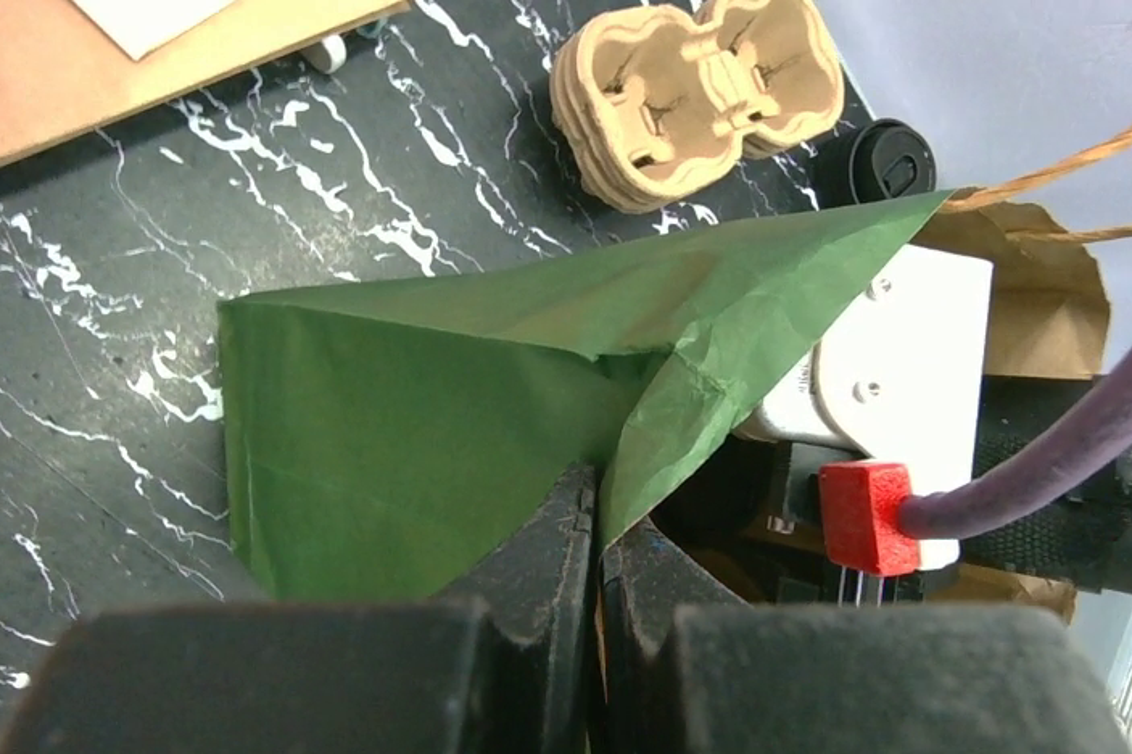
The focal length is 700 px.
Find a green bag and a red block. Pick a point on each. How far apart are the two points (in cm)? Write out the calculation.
Green bag: at (421, 390), depth ≈ 17.5 cm
Red block: at (862, 487), depth ≈ 11.5 cm
Difference in the image plane ≈ 9.0 cm
Depth difference = 17.5 - 11.5 = 6.0 cm
Distance = √(difference in the image plane² + depth difference²) = √(9.0² + 6.0²) = 10.8 cm
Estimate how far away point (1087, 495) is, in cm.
16.8
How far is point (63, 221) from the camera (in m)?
0.301
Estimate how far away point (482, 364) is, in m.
0.155
